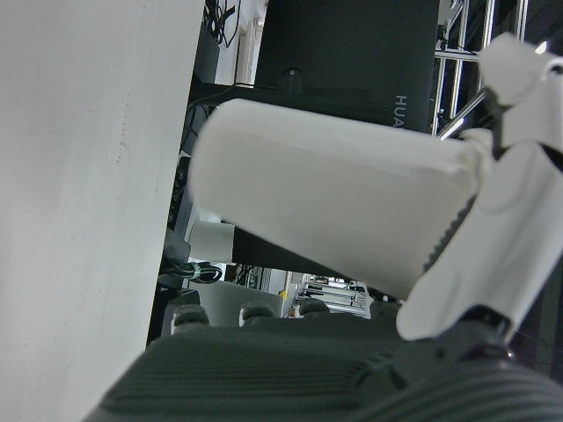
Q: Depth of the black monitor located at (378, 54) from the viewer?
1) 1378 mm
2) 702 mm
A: 2) 702 mm
